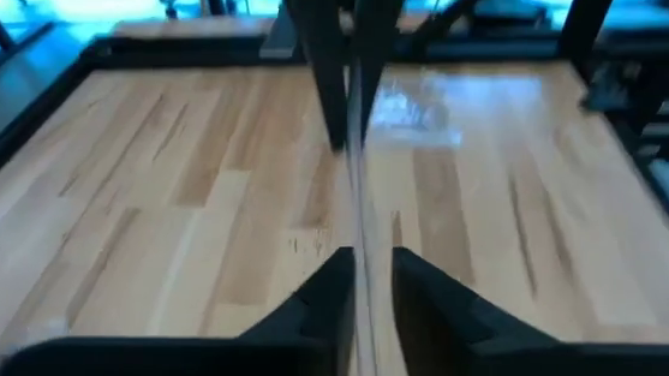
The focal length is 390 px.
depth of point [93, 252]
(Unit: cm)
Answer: 37.6 cm
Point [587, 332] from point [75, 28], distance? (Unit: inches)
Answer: 136.6 in
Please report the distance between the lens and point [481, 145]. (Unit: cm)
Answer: 44.3 cm
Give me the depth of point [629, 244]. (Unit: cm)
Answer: 33.8 cm
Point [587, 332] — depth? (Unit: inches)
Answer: 11.3 in
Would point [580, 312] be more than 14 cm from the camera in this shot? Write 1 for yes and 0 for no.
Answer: 1
